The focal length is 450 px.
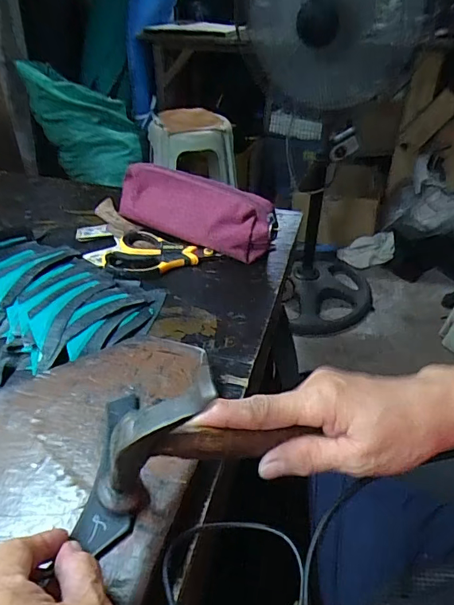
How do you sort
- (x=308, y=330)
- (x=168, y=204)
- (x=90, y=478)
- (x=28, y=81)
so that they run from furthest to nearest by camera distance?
(x=28, y=81) → (x=308, y=330) → (x=168, y=204) → (x=90, y=478)

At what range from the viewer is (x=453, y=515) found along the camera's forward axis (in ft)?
1.354

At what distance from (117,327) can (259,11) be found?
2.057m

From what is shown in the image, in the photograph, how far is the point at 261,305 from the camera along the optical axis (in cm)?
47.8

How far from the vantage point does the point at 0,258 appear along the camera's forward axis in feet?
1.693

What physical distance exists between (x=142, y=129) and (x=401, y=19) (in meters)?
1.121

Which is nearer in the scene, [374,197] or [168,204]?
[168,204]

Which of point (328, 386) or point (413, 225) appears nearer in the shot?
point (328, 386)

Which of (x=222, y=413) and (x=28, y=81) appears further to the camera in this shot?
(x=28, y=81)

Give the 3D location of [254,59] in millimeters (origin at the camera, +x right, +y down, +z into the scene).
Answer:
(79, -690, 1283)

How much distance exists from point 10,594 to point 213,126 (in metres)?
1.482

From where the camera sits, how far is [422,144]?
1707mm

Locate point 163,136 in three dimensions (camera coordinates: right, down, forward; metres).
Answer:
(-0.212, -0.551, 1.503)

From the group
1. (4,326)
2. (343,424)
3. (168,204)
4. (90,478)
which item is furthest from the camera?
(168,204)

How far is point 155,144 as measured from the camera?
156.6cm

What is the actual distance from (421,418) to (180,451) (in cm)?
14.3

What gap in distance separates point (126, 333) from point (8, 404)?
120 mm

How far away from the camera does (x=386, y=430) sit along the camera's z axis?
261 millimetres

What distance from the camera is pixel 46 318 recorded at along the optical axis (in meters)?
0.428

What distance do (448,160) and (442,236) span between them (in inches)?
11.33

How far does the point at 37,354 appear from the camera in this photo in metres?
0.404

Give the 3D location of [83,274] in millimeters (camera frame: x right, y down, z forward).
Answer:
(-159, -31, 502)

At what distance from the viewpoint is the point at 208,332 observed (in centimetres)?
44.7
